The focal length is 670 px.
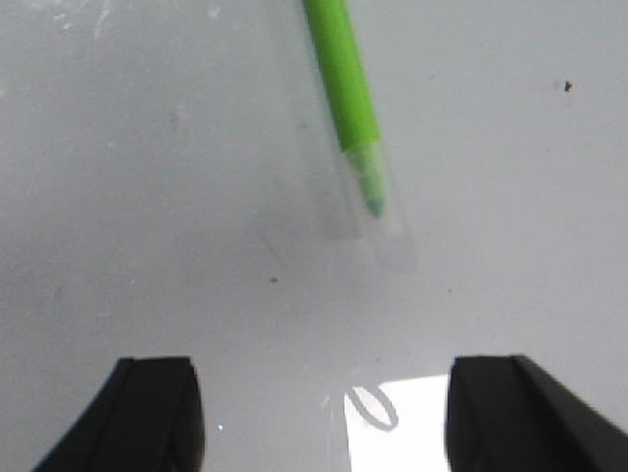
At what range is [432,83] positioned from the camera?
257mm

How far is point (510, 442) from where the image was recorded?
0.303ft

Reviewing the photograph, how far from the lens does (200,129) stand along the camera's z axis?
0.253 meters

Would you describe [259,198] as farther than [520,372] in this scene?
Yes

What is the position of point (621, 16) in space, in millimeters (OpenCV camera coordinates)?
(120, -85, 262)

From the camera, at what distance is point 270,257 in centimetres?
25.1

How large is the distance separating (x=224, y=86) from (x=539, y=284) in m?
0.141

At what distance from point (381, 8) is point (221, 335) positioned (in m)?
0.139

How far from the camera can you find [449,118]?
25.7cm

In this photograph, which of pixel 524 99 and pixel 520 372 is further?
pixel 524 99

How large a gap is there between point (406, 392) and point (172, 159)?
0.406 ft

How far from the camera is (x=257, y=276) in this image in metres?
0.251

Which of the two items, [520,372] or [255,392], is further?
[255,392]

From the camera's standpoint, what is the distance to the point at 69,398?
24.5cm

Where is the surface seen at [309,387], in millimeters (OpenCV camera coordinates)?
(-2, 56, 249)

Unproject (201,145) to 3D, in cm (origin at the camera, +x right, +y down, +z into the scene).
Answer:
(-4.3, -3.4, 25.2)

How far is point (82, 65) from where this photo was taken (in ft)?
0.827

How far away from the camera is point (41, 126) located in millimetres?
250

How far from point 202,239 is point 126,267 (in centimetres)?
3.0

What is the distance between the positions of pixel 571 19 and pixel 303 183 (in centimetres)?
12.3

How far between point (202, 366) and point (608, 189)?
16.8cm
